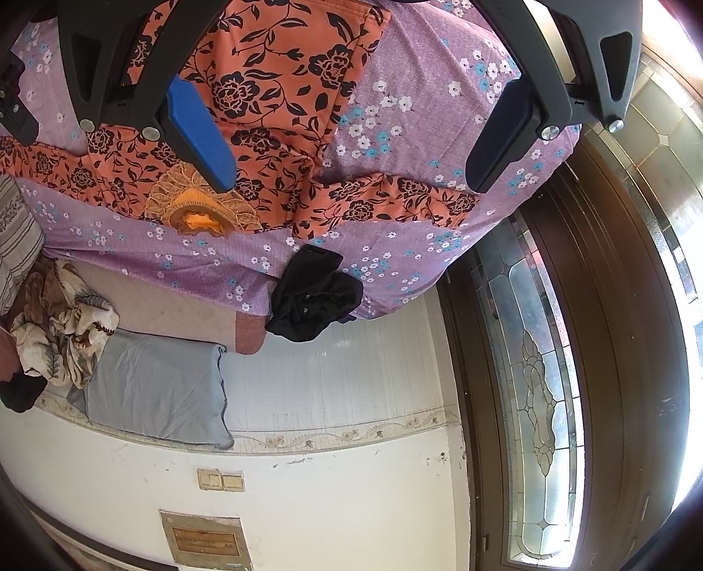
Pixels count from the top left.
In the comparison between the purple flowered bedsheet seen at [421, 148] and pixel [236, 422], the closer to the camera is the purple flowered bedsheet seen at [421, 148].
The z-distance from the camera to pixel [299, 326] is 843 mm.
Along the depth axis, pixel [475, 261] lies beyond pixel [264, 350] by 170 mm.
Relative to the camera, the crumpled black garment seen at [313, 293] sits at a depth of 743 mm.
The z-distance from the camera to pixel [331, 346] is 1075 mm.
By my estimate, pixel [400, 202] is 541 mm from the camera.
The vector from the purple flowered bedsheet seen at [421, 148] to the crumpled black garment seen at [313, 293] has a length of 477 mm.
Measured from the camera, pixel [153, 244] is 572 mm away.
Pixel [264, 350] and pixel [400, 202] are 747 mm apart.
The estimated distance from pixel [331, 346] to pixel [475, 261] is 733 mm.
